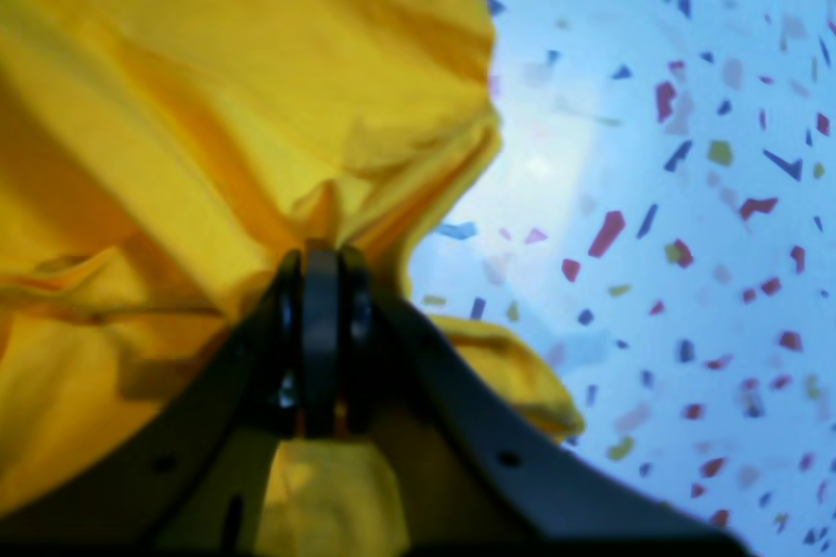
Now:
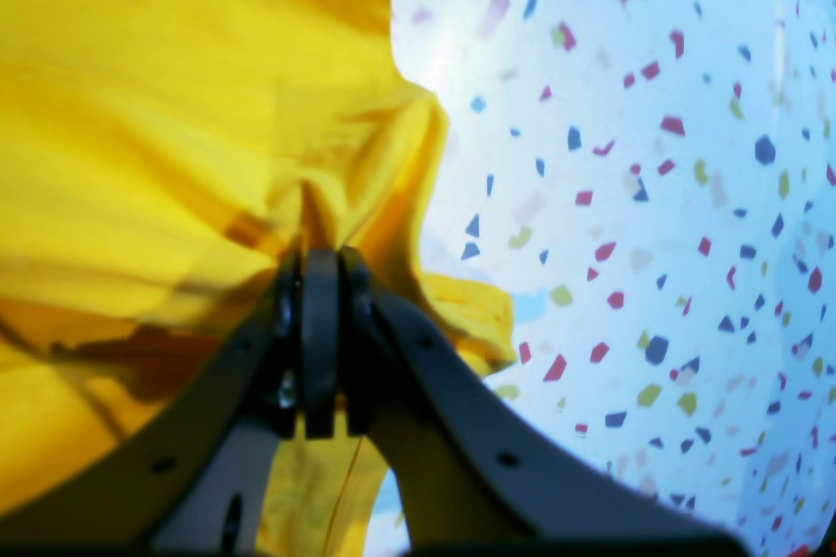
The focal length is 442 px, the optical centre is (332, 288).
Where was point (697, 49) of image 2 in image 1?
[818, 265]
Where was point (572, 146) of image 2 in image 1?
[680, 359]
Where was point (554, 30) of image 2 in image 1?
[666, 248]
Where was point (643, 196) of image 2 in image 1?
[756, 413]
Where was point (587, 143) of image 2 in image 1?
[696, 357]
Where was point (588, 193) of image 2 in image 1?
[696, 407]
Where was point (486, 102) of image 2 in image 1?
[594, 315]
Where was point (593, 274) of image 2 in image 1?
[698, 491]
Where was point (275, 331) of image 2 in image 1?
on the gripper
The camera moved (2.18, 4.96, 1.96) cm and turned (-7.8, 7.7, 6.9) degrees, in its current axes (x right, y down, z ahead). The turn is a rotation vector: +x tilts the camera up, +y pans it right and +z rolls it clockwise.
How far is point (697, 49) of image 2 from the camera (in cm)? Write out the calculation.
Same point in image 1: (818, 265)
Lens distortion: too large to triangulate
Estimated depth: about 21.4 cm
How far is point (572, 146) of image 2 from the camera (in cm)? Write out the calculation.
Same point in image 1: (680, 359)
Lens distortion: small
Corrected for the turn = (680, 359) rotated by (7.8, -7.7, -6.9) degrees = (593, 260)
Parallax in y = 260 - 146 = 114 px
Pixels from centre = 260 - 288 = -28 px
Depth = (focal length * move down - pixels from centre * move ahead) / parallax = (442 * 4.96 - (-28) * 1.96) / 114 = (2192.32 - (-54.88)) / 114 = 2247.2 / 114 = 19.7 cm
